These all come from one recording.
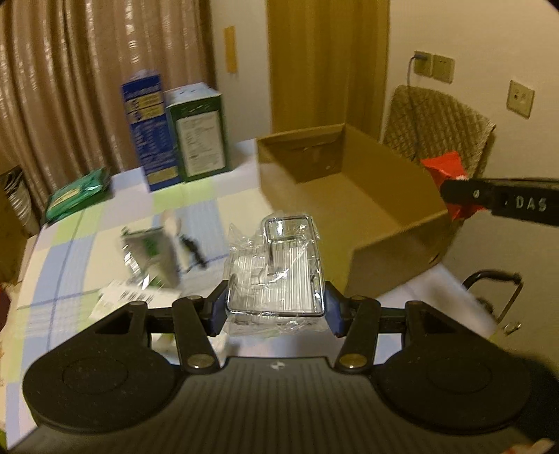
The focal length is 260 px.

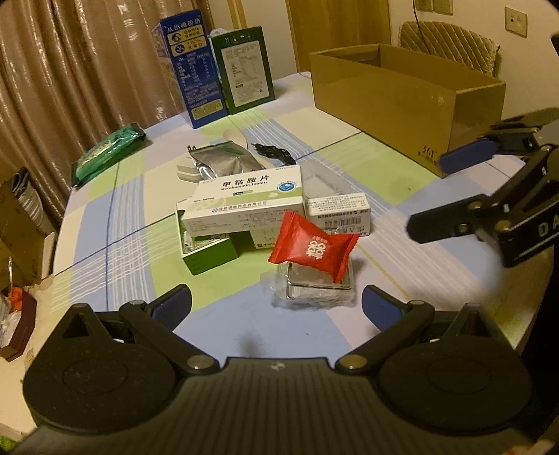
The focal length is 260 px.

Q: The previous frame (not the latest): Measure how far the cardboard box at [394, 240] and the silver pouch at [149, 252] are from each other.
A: About 35.7 cm.
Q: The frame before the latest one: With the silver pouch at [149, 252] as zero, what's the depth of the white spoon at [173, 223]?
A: I'd say 10.4 cm.
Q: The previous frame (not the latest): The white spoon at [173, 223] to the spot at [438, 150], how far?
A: Around 80.6 cm.
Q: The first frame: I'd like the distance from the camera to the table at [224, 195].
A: 57.6 cm.
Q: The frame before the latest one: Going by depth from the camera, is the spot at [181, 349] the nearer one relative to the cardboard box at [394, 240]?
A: Yes.
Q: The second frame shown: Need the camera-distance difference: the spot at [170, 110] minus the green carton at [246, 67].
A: The spot at [170, 110] is 83.0 cm farther back.
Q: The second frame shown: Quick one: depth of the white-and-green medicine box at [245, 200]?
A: Somewhere near 25.1 cm.
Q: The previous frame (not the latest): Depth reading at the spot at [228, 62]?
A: Estimated at 98.1 cm.
